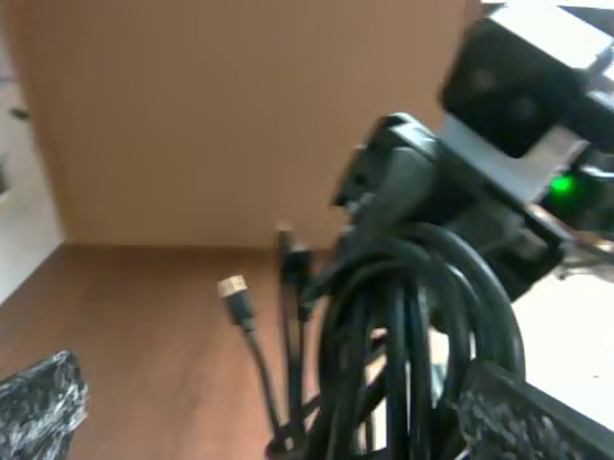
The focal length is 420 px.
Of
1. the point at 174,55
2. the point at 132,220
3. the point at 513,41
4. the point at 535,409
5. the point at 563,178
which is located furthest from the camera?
the point at 132,220

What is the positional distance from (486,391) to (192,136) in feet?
2.741

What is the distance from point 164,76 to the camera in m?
0.788

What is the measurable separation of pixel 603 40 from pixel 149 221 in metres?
0.921

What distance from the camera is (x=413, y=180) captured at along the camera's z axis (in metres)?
0.177

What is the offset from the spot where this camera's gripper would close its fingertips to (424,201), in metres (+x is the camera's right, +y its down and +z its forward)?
(0.057, -0.046, 0.087)

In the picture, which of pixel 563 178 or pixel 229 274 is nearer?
pixel 563 178

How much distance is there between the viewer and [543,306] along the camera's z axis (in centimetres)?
79.5

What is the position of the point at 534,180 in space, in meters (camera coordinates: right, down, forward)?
(0.091, -0.020, 0.173)

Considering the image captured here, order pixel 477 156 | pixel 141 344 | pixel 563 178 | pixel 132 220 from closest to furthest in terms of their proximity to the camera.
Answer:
pixel 477 156
pixel 563 178
pixel 141 344
pixel 132 220

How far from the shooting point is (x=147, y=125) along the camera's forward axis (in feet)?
2.733

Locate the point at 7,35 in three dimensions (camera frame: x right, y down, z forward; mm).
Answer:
(-575, -374, 752)

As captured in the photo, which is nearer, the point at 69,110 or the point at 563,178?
the point at 563,178

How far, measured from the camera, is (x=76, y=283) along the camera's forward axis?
2.679ft

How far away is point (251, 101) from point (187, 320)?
0.435 m

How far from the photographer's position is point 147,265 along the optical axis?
88.2 centimetres

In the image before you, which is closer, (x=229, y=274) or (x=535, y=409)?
(x=535, y=409)

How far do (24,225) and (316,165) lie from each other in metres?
0.612

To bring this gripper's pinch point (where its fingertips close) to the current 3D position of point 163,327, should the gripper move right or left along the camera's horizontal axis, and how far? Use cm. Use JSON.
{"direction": "left", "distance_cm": 24.7}

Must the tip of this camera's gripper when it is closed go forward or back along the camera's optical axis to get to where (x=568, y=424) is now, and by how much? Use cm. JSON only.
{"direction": "back", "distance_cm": 2.7}

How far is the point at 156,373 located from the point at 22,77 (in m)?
0.647

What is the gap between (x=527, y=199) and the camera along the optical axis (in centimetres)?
18.0

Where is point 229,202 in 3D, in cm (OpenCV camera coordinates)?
(-17.3, -6.1, 91.5)

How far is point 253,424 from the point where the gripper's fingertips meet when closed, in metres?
0.521

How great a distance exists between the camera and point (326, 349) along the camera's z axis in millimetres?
149

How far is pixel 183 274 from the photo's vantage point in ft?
2.816

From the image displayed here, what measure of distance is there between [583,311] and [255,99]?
0.727 meters
